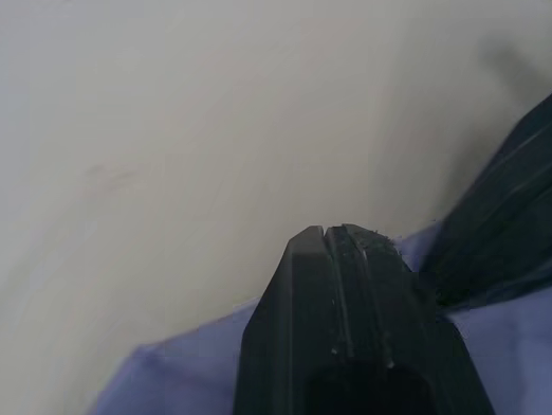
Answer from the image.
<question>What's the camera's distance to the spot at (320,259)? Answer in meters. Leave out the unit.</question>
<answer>0.070</answer>
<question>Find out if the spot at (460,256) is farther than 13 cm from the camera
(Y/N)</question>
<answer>N</answer>
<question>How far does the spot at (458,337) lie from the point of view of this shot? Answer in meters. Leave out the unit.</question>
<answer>0.062</answer>
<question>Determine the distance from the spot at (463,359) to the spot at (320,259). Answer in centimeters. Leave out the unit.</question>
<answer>2.6</answer>
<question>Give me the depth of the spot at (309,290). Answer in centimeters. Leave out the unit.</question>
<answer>6.4</answer>
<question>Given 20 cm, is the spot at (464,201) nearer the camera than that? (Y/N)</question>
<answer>Y</answer>
